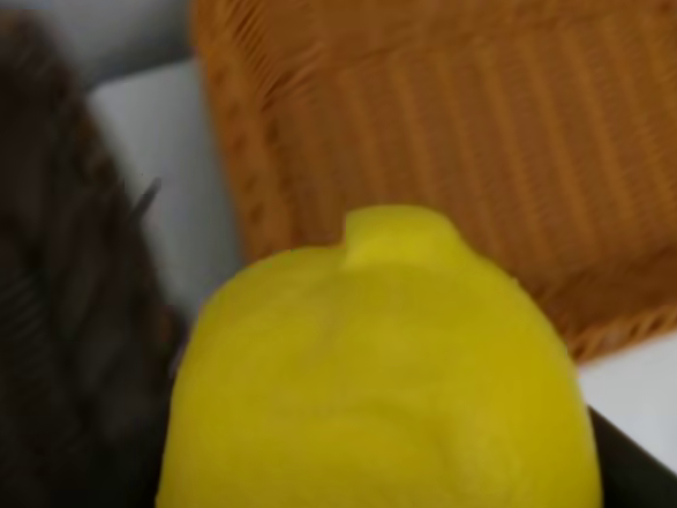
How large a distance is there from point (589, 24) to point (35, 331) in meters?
0.330

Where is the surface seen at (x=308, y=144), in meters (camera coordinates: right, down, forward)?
(-0.015, -0.054, 0.350)

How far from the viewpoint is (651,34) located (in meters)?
0.405

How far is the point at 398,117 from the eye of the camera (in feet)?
1.190

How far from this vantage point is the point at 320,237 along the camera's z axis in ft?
1.117

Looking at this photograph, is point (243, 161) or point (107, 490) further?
point (243, 161)

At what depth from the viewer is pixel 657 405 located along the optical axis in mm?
356

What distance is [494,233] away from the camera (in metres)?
0.361

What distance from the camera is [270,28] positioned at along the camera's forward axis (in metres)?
0.336

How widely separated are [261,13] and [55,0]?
0.326 feet

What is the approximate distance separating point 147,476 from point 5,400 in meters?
0.229

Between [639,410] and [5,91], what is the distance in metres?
0.336

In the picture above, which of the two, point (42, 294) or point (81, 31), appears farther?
point (81, 31)

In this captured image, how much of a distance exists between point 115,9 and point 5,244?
5.18 inches

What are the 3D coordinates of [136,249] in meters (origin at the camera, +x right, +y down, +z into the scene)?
(-0.089, -0.002, 0.313)

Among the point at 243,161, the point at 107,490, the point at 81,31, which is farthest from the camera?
the point at 81,31

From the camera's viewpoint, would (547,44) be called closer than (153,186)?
No

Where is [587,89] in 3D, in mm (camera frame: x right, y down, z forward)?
(139, -91, 389)

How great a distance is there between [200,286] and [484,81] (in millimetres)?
187

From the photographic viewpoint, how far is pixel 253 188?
0.939 ft

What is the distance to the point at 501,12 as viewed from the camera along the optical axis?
38.1 centimetres

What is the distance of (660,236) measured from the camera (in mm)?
382

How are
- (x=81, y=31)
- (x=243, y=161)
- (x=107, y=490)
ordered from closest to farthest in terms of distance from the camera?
(x=107, y=490) → (x=243, y=161) → (x=81, y=31)
